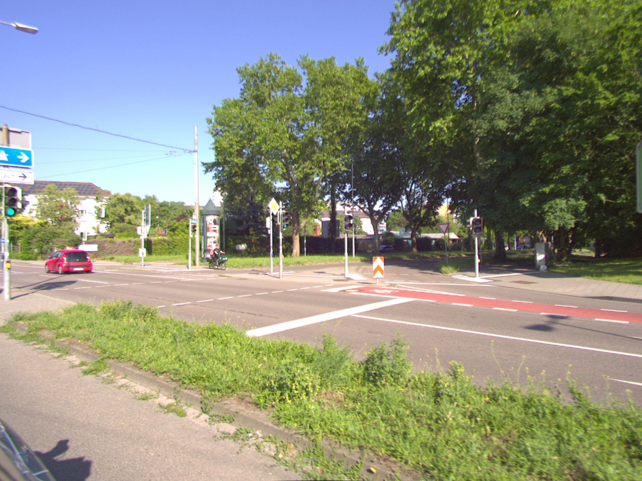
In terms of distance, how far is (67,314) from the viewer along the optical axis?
342 inches

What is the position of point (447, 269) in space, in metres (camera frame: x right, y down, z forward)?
(7.59, 1.71, 23.89)

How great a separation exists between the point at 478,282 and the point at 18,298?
17884 millimetres

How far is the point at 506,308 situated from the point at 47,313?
10513 mm

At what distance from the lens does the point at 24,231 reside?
180ft

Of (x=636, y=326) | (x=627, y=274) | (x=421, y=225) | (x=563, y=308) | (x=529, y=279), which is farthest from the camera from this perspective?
(x=421, y=225)

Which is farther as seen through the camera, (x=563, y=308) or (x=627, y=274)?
(x=627, y=274)

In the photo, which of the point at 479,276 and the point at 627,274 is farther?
the point at 479,276

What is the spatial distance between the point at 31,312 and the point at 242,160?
103 ft

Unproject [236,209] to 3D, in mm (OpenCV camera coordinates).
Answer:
(-9691, -3446, 46411)

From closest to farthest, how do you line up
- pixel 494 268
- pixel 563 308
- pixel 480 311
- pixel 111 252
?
pixel 480 311 → pixel 563 308 → pixel 494 268 → pixel 111 252

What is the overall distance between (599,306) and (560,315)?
2510 millimetres

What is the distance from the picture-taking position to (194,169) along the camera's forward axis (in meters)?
31.6

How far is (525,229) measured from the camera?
2324 cm

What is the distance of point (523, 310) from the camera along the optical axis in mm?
9413

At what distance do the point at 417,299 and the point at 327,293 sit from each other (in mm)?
3032

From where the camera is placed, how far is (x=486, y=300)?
11.4 metres

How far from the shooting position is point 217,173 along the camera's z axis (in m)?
38.7

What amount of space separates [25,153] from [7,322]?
5806 millimetres

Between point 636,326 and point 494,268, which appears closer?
point 636,326

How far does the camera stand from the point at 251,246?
54697 millimetres

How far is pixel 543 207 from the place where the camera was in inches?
744

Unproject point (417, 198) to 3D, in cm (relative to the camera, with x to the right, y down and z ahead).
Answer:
(1438, -607, 5966)
